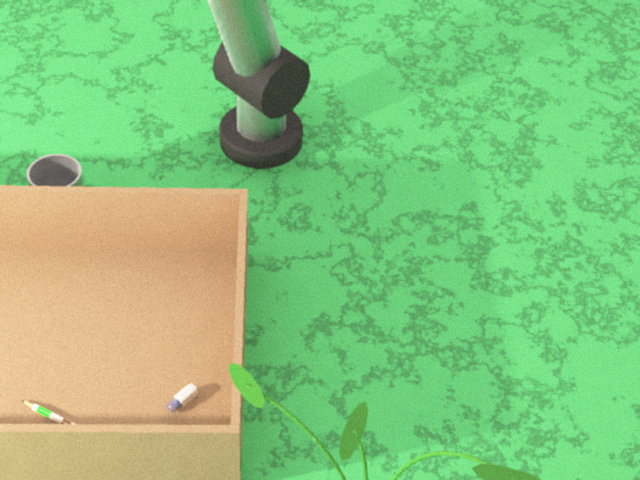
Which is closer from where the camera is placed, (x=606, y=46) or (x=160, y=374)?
(x=160, y=374)

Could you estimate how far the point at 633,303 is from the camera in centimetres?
160.7

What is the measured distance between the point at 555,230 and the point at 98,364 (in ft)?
2.307

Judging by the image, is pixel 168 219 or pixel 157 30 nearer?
pixel 168 219

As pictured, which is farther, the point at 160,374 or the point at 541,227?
the point at 541,227

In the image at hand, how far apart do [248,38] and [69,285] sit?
1.405 feet

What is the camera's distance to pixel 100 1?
205.8cm

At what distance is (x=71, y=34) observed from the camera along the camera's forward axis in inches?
78.22

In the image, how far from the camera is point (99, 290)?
158.0cm

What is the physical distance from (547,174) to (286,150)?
41.4cm

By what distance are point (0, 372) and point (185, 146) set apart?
1.633 ft

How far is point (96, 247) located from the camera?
162.8cm

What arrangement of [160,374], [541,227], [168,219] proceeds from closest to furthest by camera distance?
[160,374] < [168,219] < [541,227]

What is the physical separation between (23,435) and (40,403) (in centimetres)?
16.4

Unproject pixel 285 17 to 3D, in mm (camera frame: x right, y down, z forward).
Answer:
(-62, -403, 2047)

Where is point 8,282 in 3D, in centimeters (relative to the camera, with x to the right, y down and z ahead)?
(-43.6, 6.0, 158.4)

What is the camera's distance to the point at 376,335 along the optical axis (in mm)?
1549

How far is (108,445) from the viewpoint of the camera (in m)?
1.302

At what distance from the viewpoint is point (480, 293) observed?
160.9cm

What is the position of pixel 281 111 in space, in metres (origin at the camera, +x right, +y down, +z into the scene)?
(-0.058, -0.194, 1.706)

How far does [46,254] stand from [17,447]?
0.391 meters

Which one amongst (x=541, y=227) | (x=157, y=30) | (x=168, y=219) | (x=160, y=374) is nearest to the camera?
(x=160, y=374)

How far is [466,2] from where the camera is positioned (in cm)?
210.2
